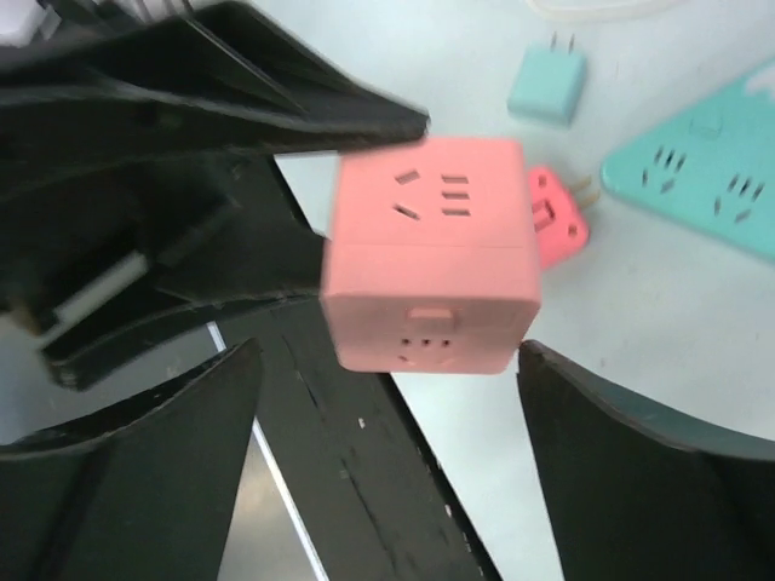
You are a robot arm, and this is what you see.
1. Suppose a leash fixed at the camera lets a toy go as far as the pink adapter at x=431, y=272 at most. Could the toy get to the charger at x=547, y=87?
no
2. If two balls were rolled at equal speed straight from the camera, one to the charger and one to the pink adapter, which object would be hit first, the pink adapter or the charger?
the pink adapter
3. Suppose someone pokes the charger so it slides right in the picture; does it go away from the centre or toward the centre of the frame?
away from the centre
